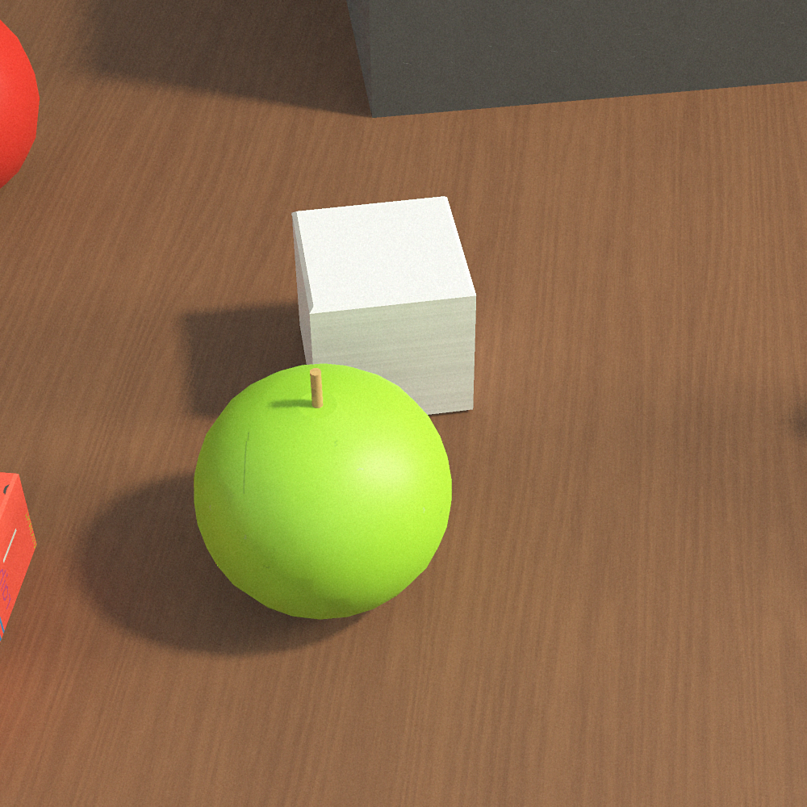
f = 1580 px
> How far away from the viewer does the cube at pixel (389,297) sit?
408 millimeters
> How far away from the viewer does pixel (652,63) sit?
545 millimeters
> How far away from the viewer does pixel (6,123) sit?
478 millimeters
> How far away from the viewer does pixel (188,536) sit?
407 millimeters
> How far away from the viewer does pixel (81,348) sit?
460 millimeters
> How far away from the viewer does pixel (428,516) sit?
362 millimeters
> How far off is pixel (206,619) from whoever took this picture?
387 millimeters
